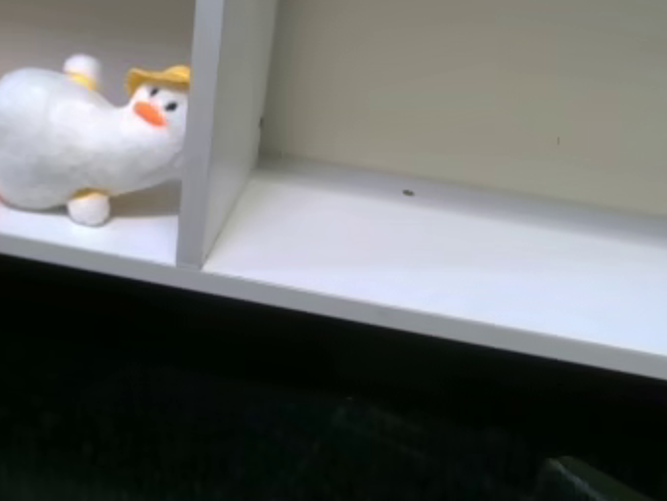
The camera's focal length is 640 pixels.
Q: Estimate depth: point column 36, row 388.
A: 13.1 in
Q: Tell me how far into the scene the goose at pixel column 79, row 136 sits, measured from the camera.
A: 12.5 in
Q: Out of point column 177, row 79 and point column 427, row 32, which is closer in?
A: point column 177, row 79
Q: Depth estimate for point column 427, row 294, please.
A: 13.1 in
Q: Tell which is farther away: point column 0, row 449 or point column 579, row 79.
A: point column 579, row 79
